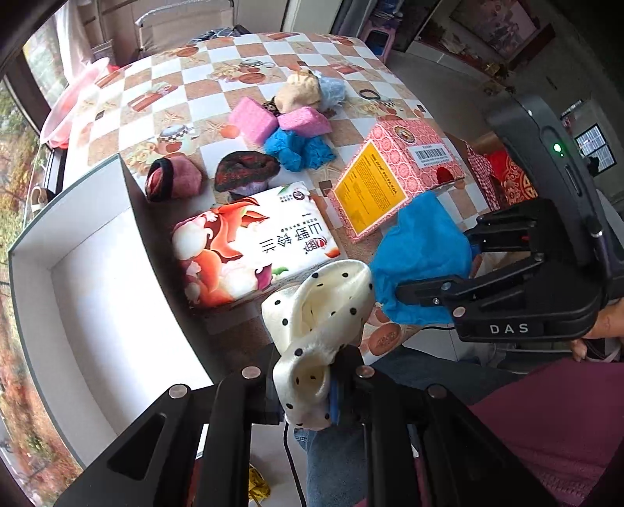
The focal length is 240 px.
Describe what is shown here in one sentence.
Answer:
Black grippers are working at a table with a checked cloth, where an open white box sits beside small fabric items, a printed soft pack and a patterned carton, and one gripper holds a white cloth with black dots.
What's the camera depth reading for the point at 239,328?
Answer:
25.5 cm.
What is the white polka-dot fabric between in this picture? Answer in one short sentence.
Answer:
The polka-dot fabric is between the jaws of the black gripper at the bottom.
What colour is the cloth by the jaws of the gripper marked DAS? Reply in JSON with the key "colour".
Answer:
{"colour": "blue"}
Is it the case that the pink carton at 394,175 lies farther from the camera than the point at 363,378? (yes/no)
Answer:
Yes.
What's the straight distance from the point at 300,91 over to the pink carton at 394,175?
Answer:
16.9 cm.
